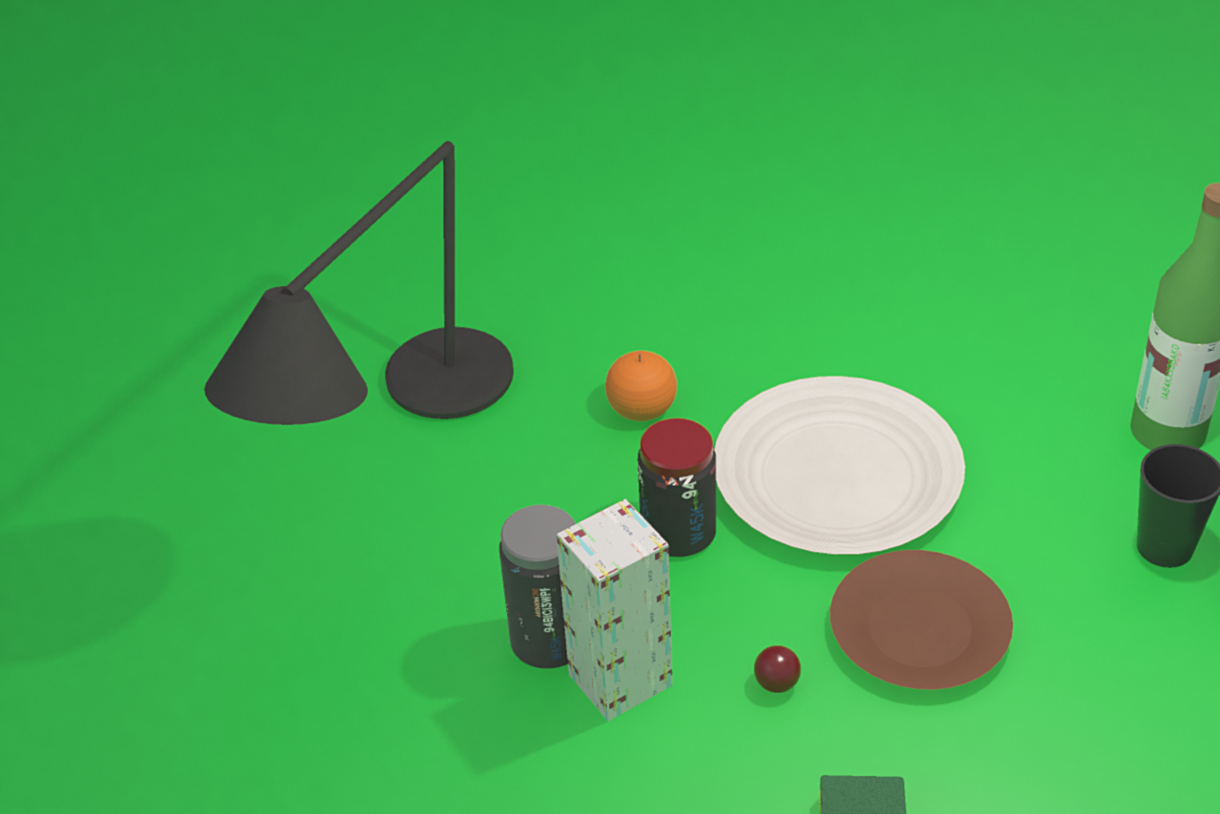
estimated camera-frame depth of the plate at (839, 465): 1.91 metres
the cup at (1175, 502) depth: 1.73 metres
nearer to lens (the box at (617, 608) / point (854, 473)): the box at (617, 608)
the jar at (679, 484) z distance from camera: 1.76 metres
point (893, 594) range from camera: 1.79 metres
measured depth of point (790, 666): 1.69 metres
